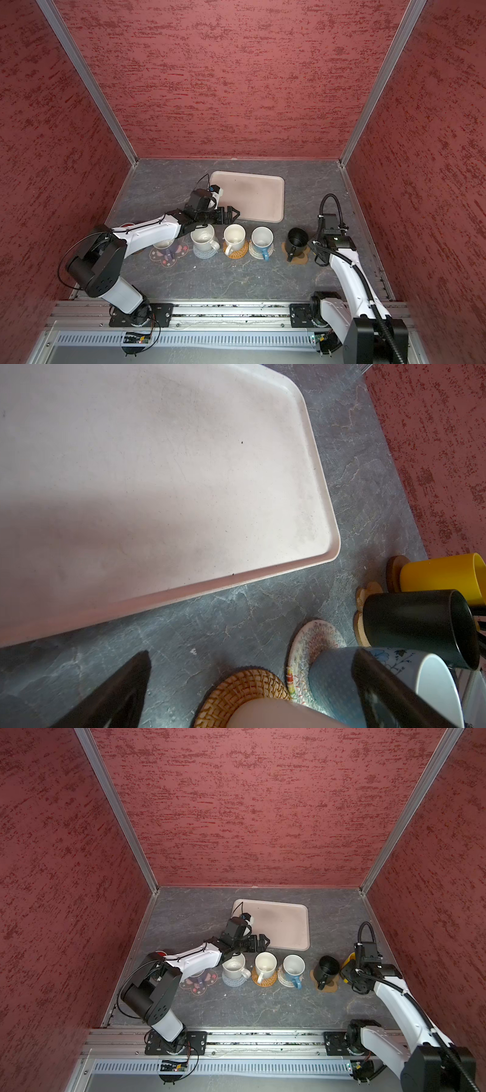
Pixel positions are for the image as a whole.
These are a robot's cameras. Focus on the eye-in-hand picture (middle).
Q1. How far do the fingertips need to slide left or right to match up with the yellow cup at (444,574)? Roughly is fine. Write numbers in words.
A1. right by thirty centimetres

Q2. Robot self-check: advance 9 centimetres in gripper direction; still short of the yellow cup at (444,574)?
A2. yes

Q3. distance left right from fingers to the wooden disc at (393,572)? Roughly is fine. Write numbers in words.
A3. right by twenty-six centimetres

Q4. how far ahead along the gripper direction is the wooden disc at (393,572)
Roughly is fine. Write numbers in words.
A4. twenty-four centimetres

